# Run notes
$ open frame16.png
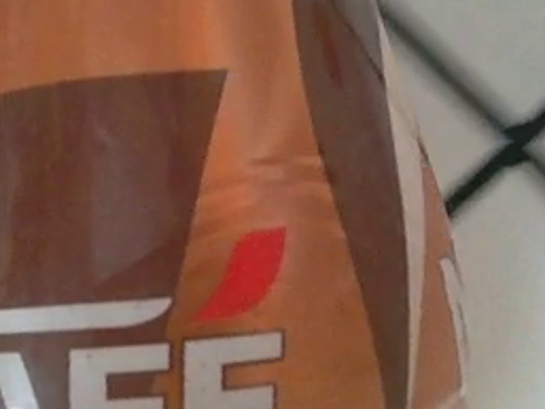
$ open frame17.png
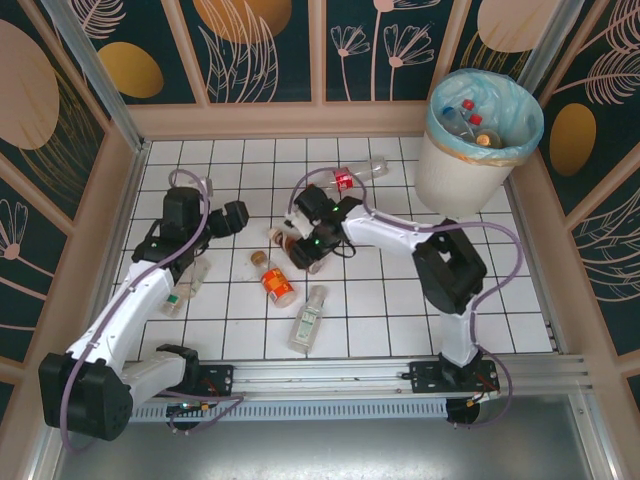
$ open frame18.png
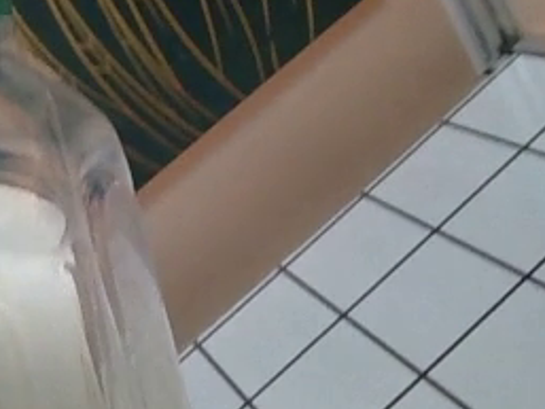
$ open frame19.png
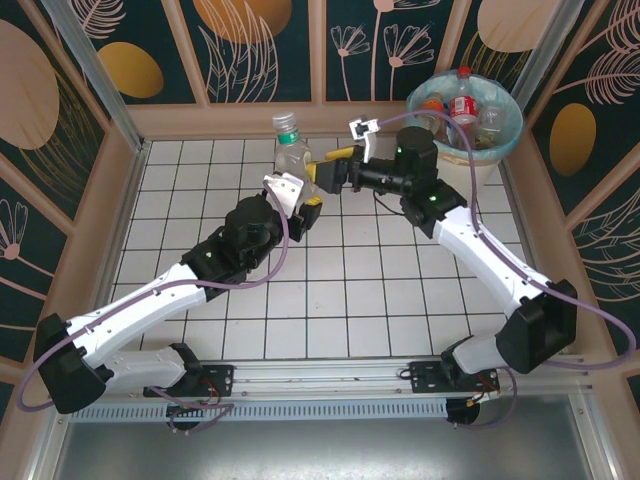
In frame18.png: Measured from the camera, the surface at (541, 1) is 79 cm away.
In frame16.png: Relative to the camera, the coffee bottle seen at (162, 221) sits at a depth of 6 cm.
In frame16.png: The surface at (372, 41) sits 7 cm from the camera.
